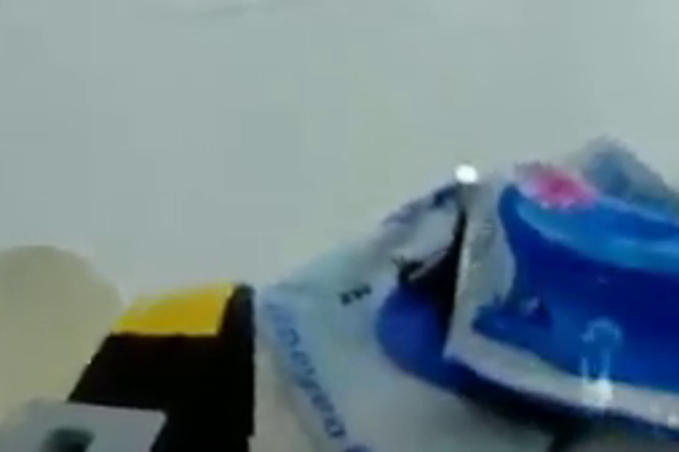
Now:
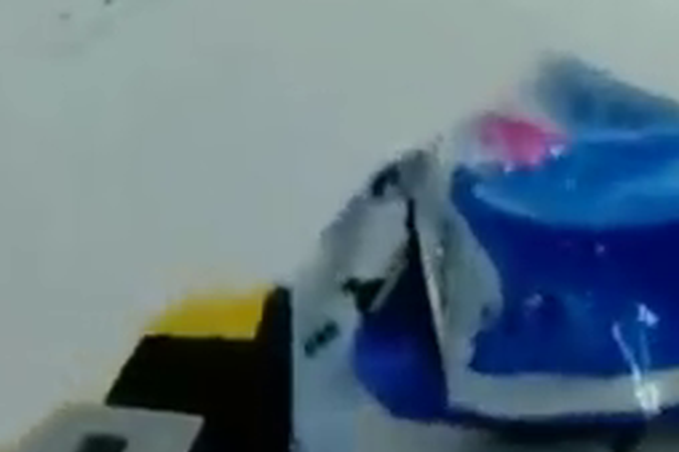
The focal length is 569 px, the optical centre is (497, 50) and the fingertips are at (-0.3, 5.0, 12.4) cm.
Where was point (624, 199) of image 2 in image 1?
[628, 248]
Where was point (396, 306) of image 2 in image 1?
[427, 282]
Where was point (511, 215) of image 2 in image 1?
[538, 233]
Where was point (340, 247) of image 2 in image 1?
[395, 234]
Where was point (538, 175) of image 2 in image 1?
[566, 215]
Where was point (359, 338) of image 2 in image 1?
[389, 299]
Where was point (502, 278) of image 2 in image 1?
[515, 277]
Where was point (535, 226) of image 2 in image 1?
[554, 246]
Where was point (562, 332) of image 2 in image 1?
[545, 331]
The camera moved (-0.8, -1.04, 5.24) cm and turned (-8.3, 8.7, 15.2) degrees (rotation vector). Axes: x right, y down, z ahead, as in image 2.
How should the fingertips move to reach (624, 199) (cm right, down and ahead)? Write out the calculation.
Same point in image 1: (628, 248)
Lens distortion: large, but it has little effect on this depth
With the camera's turn undone = (628, 248) rotated by (8.3, -8.7, -15.2) degrees = (571, 129)
Parallax in y = 129 - 199 = -70 px
Pixels from centre = 129 - 50 = 79 px
Depth = (focal length * move down - pixels from centre * move ahead) / parallax = (569 * (-1.04) - 79 * 5.24) / (-70) = (-591.76 - 413.96) / (-70) = -1005.72 / (-70) = 14.4 cm
Right of the camera: about 3.4 cm
Down from the camera: about 3.9 cm
From the fingertips = (right, down, depth) - fingertips = (3.4, 3.9, 14.4) - (-0.3, 5.0, 12.4) = (3.7, -1.1, 2.0) cm
Between the fingers? no
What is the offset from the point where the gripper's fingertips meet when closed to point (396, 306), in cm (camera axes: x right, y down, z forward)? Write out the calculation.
Same point in image 1: (427, 282)
Lens distortion: large, but it has little effect on this depth
With the camera's turn undone = (427, 282) rotated by (8.3, -8.7, -15.2) degrees = (395, 216)
Parallax in y = 216 - 306 = -90 px
Pixels from centre = 216 - 50 = 166 px
Depth = (focal length * move down - pixels from centre * move ahead) / parallax = (569 * (-1.04) - 166 * 5.24) / (-90) = (-591.76 - 869.84) / (-90) = -1461.6 / (-90) = 16.2 cm
Right of the camera: about -3.1 cm
Down from the camera: about 8.0 cm
From the fingertips = (right, down, depth) - fingertips = (-3.1, 8.0, 16.2) - (-0.3, 5.0, 12.4) = (-2.8, 3.0, 3.8) cm
Between the fingers? no
